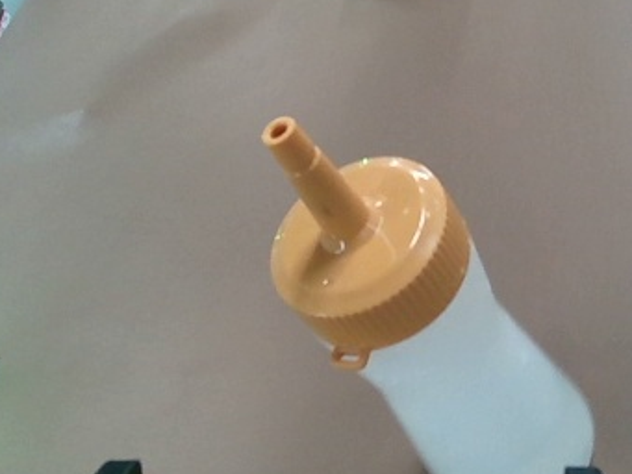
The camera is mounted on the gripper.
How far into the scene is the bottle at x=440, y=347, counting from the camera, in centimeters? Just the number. 19.4
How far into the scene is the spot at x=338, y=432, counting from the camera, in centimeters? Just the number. 34.5
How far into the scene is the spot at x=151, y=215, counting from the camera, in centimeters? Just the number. 52.3
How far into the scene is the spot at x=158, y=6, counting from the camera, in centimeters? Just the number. 73.0
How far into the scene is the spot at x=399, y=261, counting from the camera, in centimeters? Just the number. 17.6
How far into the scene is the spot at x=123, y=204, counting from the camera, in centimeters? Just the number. 55.1
